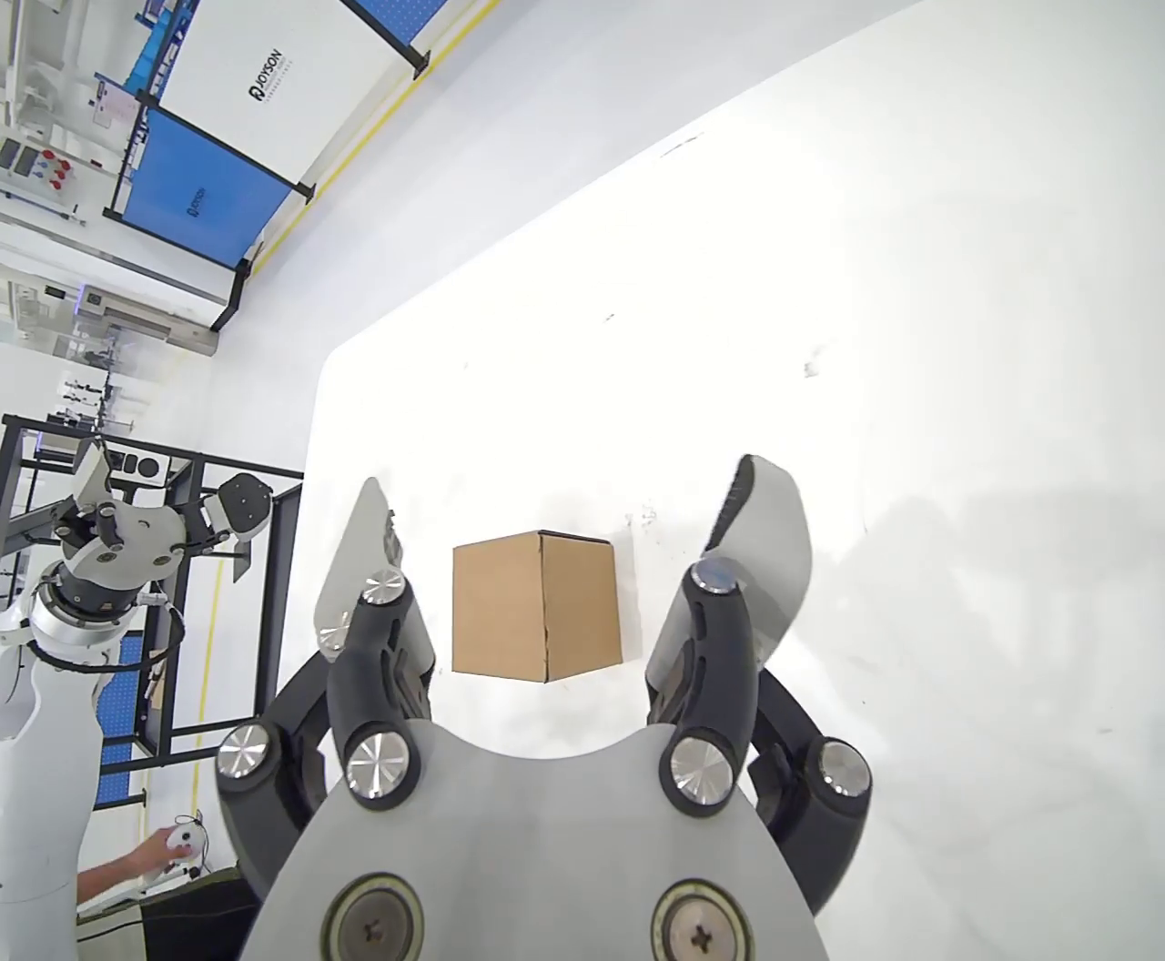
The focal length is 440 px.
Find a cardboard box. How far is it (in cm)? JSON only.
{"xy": [535, 605], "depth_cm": 25.3}
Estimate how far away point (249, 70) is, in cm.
209.5
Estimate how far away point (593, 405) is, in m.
0.355
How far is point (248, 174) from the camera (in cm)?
257.1
